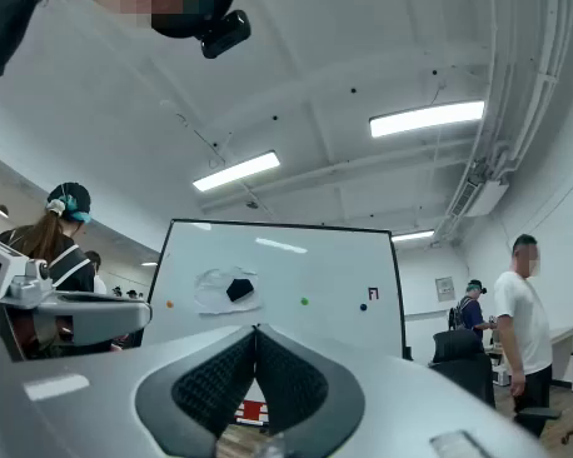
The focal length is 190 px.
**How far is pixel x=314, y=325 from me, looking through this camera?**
It's about 73.5 centimeters away.

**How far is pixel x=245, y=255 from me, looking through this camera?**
It's about 86.7 centimeters away.

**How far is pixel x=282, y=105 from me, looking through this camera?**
It's about 225.5 centimeters away.

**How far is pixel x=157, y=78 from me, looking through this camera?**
It's about 174.4 centimeters away.

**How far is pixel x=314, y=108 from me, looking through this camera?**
It's about 225.0 centimeters away.

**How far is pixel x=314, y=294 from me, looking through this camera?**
It's about 79.8 centimeters away.

